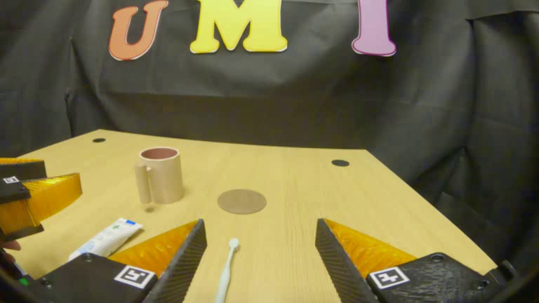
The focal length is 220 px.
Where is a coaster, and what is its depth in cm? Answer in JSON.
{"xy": [241, 201], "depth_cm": 38.5}
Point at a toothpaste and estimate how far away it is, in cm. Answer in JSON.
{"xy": [106, 238], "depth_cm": 20.0}
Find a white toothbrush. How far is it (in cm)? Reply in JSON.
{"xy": [223, 285], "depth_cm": 18.1}
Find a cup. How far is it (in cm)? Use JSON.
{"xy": [160, 174], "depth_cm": 33.1}
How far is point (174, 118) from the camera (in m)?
0.764
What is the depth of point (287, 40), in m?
0.685
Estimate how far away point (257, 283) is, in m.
0.195
